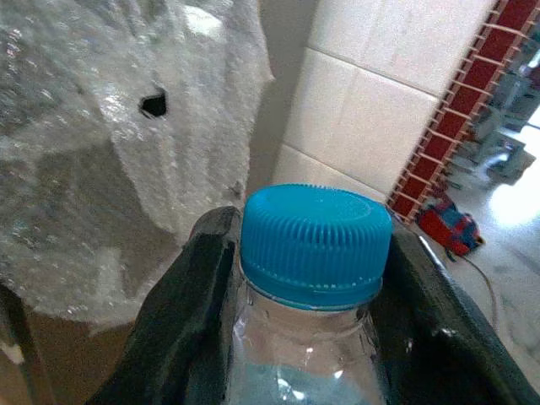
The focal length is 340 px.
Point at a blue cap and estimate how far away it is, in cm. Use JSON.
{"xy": [315, 242], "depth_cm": 6.0}
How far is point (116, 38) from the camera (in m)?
0.226
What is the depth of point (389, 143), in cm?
70.1
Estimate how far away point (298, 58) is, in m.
0.672
